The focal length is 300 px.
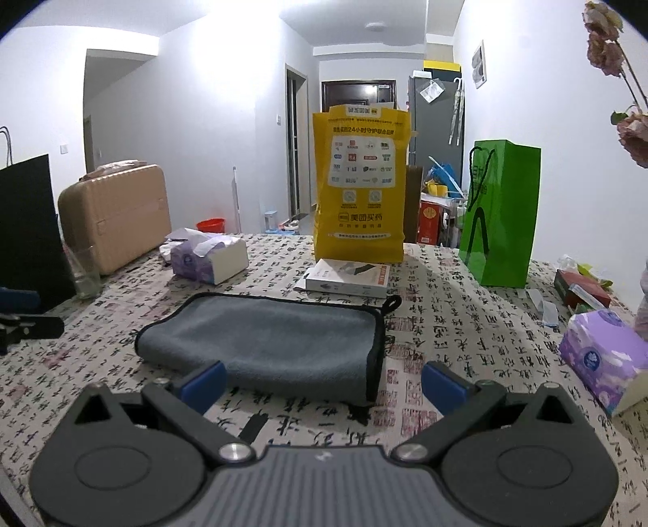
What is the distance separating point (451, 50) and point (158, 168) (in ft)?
11.962

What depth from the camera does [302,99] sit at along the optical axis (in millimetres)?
3636

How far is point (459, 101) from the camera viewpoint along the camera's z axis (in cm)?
232.0

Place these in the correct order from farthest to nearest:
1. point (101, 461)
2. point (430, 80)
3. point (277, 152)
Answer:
point (277, 152) → point (430, 80) → point (101, 461)

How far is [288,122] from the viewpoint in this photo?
3.338 meters

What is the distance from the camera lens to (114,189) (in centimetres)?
54.1

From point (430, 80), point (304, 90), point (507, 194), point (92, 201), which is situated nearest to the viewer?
point (507, 194)

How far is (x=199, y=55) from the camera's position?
88.68 inches

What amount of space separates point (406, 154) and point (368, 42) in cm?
439.0

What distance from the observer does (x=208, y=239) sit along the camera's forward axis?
0.535 metres

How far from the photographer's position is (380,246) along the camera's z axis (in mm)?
575

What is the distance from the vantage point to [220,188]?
2.868 meters

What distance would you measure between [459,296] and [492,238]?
123mm

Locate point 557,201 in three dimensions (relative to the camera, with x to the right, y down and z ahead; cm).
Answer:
(84.9, -33.4, 82.6)

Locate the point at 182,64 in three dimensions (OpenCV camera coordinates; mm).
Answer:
(-1572, -2514, 2321)

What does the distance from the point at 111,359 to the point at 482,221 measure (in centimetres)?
66.3

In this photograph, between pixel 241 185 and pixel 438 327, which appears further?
pixel 241 185

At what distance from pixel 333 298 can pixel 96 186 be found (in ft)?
1.859

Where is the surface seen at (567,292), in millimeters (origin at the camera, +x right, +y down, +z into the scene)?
(447, 0, 425)

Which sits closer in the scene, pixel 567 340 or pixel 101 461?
pixel 101 461

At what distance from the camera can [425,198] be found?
1903 mm

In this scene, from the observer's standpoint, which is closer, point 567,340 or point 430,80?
point 567,340

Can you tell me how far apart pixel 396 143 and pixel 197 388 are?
0.521 meters
